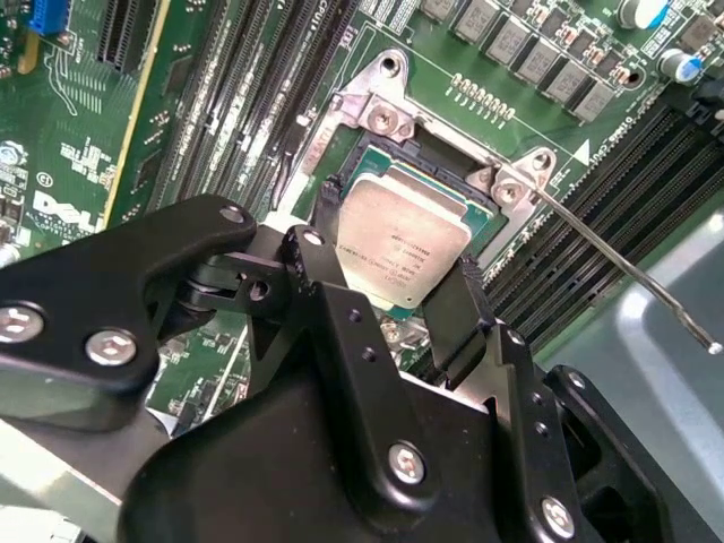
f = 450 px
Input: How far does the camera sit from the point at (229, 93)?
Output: 0.130 meters from the camera.
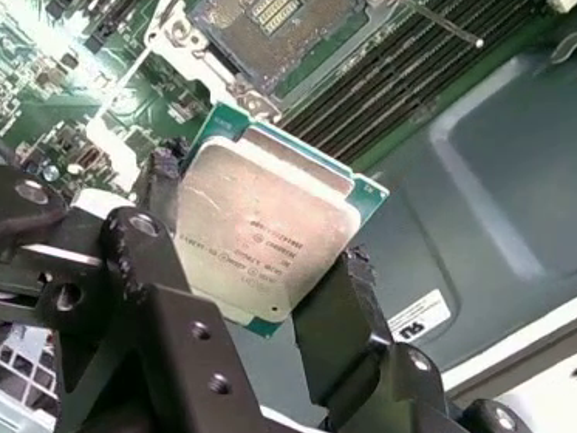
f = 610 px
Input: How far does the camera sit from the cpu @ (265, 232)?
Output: 0.146 meters from the camera.
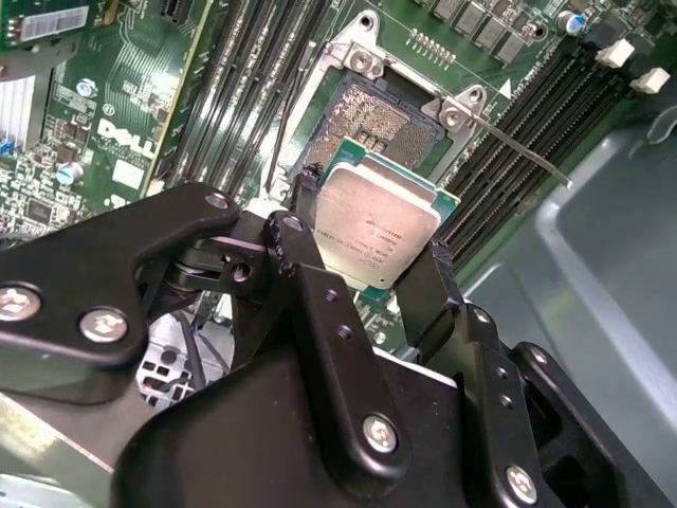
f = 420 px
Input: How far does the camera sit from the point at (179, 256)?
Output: 0.098 meters from the camera.
